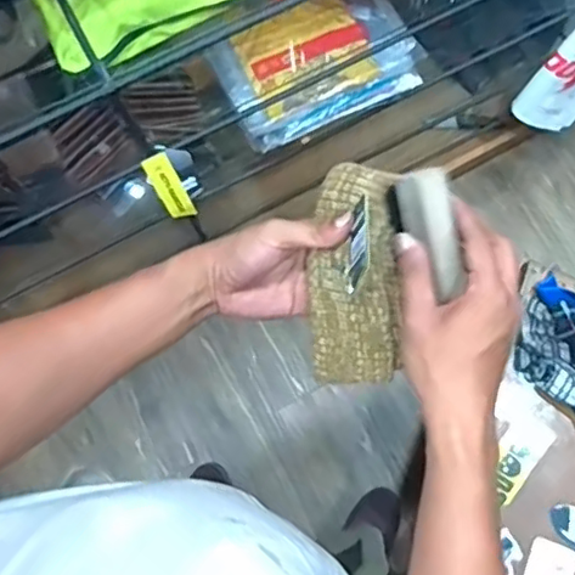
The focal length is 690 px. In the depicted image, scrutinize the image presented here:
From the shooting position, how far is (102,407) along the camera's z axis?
58.47 inches

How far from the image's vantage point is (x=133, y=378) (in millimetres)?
1517

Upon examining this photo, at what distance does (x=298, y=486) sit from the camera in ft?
4.842

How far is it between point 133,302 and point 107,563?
200 mm

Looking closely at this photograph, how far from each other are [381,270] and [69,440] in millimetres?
1120

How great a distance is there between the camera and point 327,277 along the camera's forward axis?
0.535 meters

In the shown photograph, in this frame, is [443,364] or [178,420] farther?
[178,420]

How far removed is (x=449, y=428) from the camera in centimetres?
42.5

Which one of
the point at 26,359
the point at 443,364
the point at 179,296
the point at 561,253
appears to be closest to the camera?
the point at 443,364

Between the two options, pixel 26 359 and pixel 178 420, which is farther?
pixel 178 420

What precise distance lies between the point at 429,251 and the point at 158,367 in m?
1.129

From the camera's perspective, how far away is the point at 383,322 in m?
0.530

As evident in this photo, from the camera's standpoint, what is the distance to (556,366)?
1.011 meters

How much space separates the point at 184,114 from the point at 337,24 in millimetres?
269

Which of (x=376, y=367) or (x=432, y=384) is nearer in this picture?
(x=432, y=384)

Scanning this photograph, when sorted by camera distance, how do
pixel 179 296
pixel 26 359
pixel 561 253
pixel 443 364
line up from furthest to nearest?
pixel 561 253 > pixel 179 296 > pixel 26 359 > pixel 443 364

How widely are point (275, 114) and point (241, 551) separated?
694 millimetres

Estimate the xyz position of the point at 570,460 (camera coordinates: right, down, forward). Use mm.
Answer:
(432, 262, 1014)

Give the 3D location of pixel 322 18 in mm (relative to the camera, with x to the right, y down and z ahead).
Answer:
(55, -404, 1023)

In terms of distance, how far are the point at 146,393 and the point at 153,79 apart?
731 millimetres

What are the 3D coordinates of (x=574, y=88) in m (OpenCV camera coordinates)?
(0.561, -0.390, 1.287)

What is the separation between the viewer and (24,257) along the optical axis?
1.075 meters

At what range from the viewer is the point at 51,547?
37.8 cm
